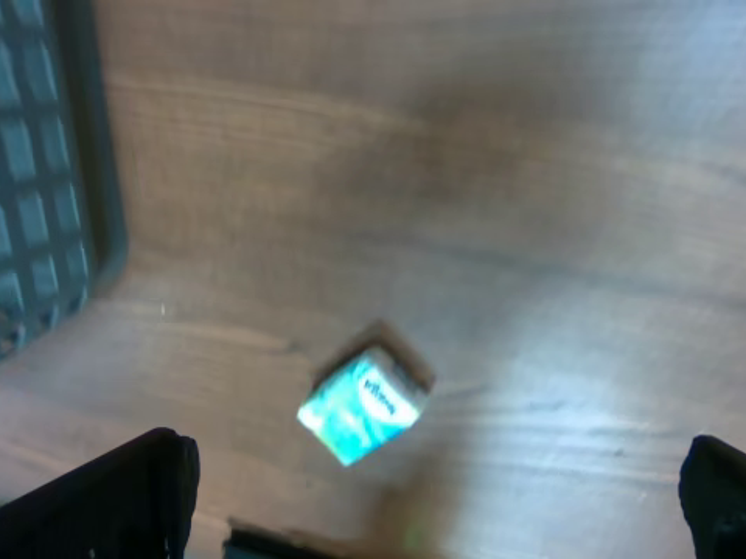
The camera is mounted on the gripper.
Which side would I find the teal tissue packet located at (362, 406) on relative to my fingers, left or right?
left

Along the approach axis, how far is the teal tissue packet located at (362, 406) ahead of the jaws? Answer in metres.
0.183m

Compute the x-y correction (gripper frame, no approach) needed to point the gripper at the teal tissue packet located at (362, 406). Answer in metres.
0.044m left and 0.141m down

